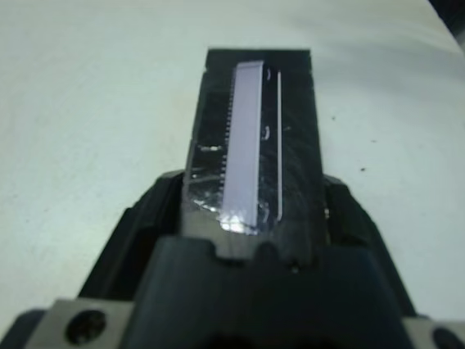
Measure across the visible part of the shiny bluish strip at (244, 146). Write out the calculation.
Real size ≈ 1.4 cm
Endpoints: (227, 146), (259, 147)
Size in the image = √((259 − 227)² + (147 − 146)²) = 32 px
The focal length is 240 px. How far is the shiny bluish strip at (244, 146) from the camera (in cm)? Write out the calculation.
Distance = focal length × real size / size in the image = 240 × 1.4 / 32 = 10.5 cm
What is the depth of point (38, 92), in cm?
14.9
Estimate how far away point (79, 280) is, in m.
0.104
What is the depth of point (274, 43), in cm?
22.2
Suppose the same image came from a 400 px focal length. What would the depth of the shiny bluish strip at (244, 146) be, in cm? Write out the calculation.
Distance = focal length × real size / size in the image = 400 × 1.4 / 32 = 17.5 cm
